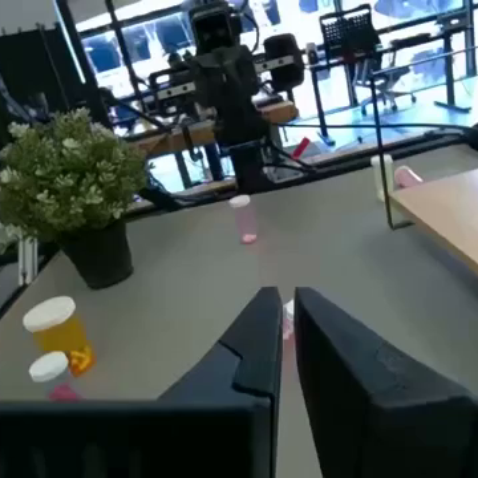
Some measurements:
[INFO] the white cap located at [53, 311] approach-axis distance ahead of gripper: 291 mm.
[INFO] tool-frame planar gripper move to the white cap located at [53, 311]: Left: 215 mm, down: 170 mm.
